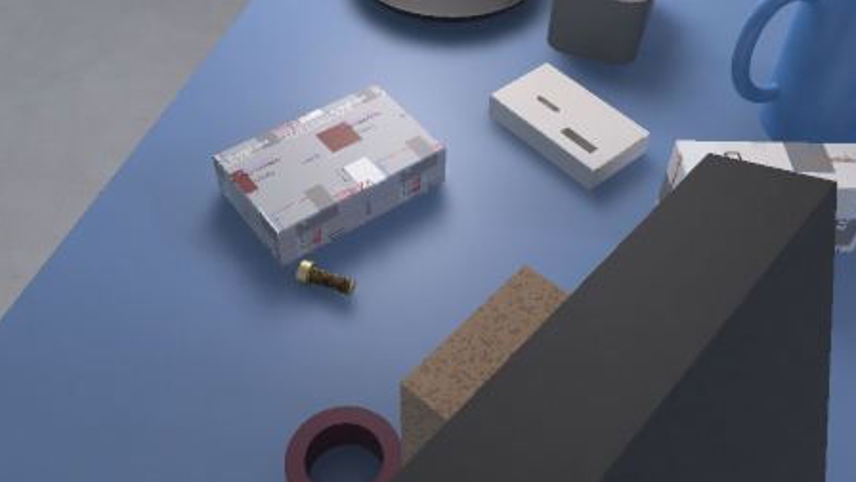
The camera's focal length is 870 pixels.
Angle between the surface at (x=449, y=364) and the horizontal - 0 degrees
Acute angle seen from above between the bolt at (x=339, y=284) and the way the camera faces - 69 degrees
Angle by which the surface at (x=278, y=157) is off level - 0 degrees
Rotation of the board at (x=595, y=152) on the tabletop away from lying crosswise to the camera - 49 degrees
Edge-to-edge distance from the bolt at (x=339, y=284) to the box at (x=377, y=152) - 0.9 centimeters
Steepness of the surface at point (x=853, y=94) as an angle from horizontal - 89 degrees
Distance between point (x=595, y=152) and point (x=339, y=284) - 16.2 centimeters
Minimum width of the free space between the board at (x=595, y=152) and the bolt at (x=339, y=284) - 14.1 centimeters
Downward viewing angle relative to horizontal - 50 degrees
